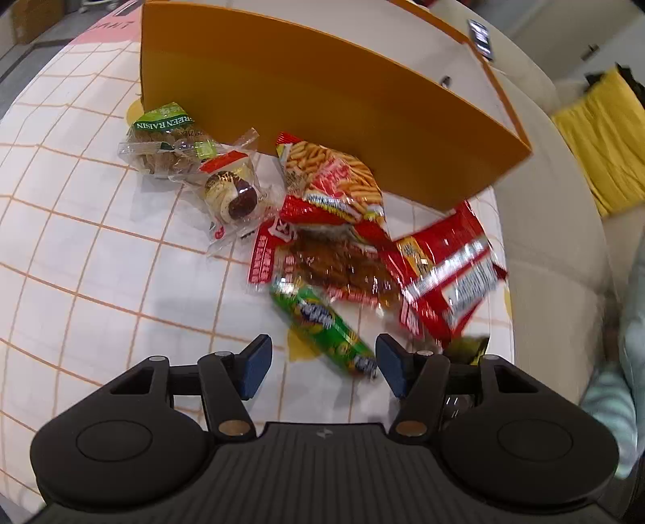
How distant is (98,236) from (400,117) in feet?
0.70

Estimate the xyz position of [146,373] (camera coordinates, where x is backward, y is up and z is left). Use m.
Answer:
(-0.081, -0.033, 0.058)

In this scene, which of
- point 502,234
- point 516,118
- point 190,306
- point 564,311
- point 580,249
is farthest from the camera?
point 580,249

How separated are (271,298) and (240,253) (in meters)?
0.04

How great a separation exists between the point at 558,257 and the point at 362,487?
524 mm

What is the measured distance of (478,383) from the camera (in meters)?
0.08

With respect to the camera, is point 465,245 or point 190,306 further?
point 465,245

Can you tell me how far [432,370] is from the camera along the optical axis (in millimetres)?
89

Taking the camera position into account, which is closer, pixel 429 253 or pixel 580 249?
pixel 429 253

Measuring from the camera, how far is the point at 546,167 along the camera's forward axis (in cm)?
48.4

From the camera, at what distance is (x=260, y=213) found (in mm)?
182

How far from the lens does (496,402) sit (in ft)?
0.21

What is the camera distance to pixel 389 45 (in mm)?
294

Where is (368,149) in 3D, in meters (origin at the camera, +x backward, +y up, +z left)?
(-0.208, 0.089, -0.032)

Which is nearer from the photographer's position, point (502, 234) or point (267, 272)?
point (267, 272)

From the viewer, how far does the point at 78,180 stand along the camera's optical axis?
6.17 inches

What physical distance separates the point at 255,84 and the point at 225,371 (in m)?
0.16

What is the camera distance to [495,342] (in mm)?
256

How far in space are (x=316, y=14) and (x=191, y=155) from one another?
26.4 cm

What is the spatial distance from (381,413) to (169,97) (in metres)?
0.26

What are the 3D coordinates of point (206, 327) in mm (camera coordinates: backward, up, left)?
(-168, -34, 71)

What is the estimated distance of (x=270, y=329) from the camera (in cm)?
18.3

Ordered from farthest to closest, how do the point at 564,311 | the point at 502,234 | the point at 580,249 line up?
the point at 580,249
the point at 564,311
the point at 502,234
